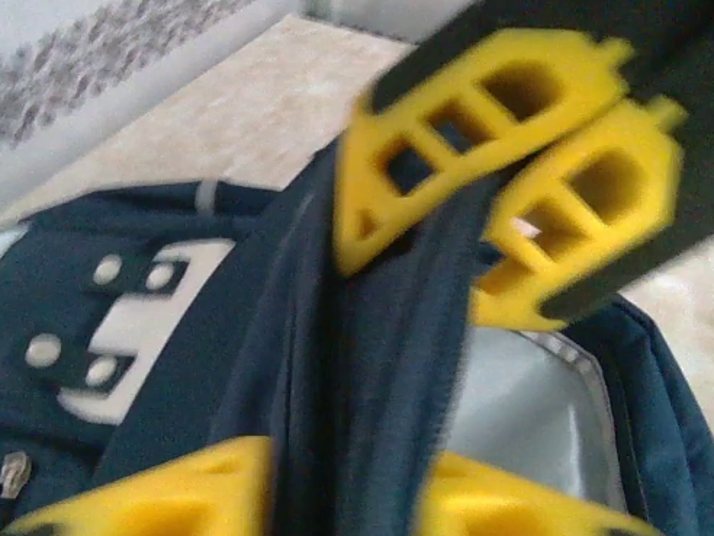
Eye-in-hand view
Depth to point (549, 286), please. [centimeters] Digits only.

10.3

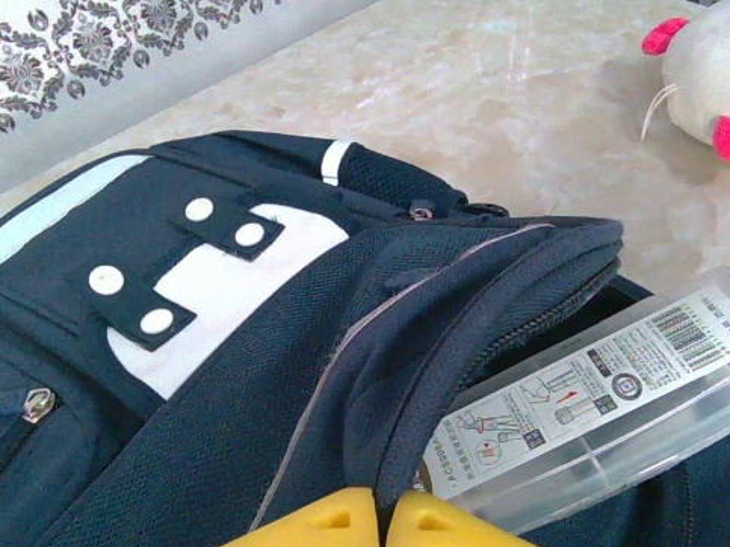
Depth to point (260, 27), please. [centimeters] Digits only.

57.1

